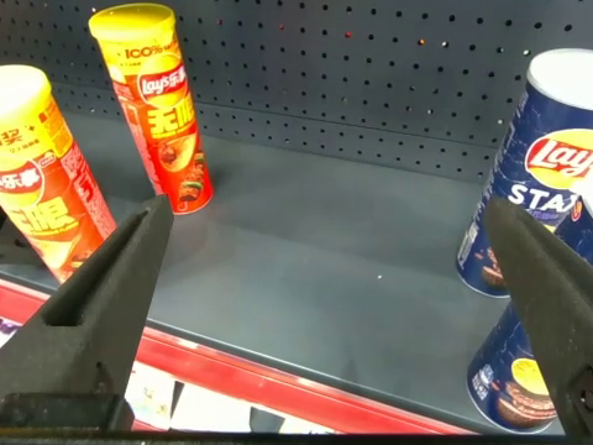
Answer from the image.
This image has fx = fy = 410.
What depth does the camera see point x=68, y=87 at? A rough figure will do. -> 63 cm
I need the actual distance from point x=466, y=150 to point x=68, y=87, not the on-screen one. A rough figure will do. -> 58 cm
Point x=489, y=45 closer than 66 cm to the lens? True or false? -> true
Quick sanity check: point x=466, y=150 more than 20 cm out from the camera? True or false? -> true
